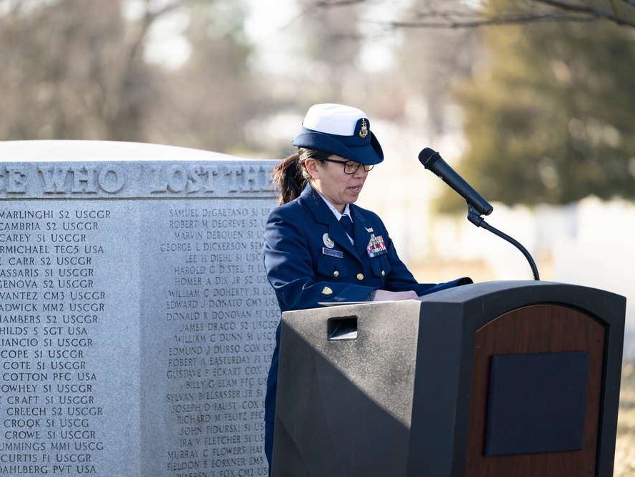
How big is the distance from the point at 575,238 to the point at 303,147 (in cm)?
2795

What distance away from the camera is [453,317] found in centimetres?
454

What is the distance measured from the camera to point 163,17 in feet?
181

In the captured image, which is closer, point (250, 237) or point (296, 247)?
point (296, 247)

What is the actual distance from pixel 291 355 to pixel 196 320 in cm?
296

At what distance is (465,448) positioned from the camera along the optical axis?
4612 mm

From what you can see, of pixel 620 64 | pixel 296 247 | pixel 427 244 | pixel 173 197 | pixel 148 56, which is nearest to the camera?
pixel 296 247

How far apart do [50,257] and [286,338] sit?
8.96 feet

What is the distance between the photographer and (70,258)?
315 inches

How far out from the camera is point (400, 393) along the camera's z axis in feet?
15.6

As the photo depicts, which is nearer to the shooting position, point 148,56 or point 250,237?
point 250,237

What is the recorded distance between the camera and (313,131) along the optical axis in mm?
6250

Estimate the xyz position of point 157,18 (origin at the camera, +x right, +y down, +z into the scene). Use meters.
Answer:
(-4.62, -6.36, 54.05)

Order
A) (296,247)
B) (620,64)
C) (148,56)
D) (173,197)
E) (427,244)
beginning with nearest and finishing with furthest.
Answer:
1. (296,247)
2. (173,197)
3. (620,64)
4. (427,244)
5. (148,56)

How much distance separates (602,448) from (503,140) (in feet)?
107

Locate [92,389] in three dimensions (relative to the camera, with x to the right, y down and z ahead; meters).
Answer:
(-0.97, 0.65, 8.04)

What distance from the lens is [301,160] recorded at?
645 cm

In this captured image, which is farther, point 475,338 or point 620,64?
point 620,64

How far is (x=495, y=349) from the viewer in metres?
4.71

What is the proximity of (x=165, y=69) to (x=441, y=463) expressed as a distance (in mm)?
58928

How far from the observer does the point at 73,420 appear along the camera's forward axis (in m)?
8.06

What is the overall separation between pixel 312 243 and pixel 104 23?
144 feet

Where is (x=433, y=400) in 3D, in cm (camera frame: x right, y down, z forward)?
(29, 40, 462)
